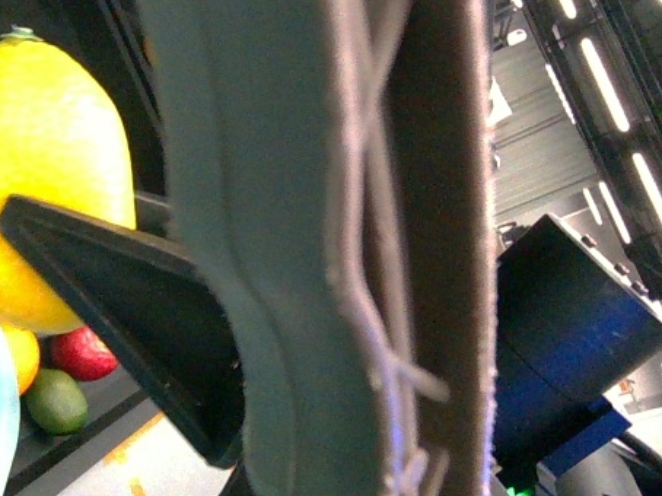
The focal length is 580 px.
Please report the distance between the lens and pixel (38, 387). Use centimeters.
59 centimeters
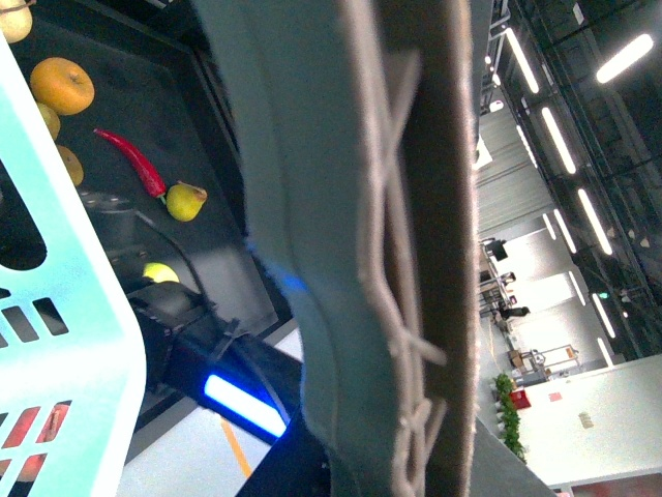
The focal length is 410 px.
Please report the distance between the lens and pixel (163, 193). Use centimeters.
78 centimeters
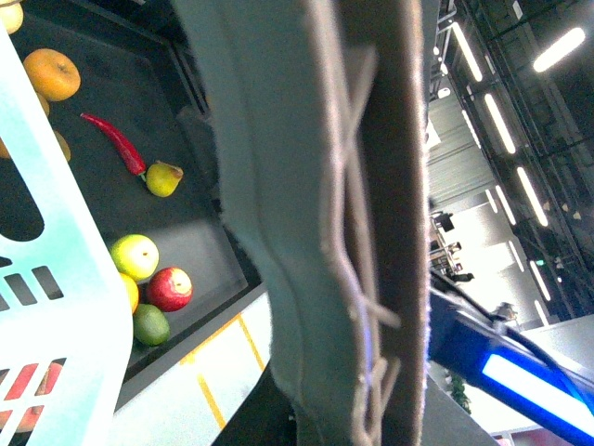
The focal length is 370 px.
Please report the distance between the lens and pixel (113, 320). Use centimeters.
23 centimeters
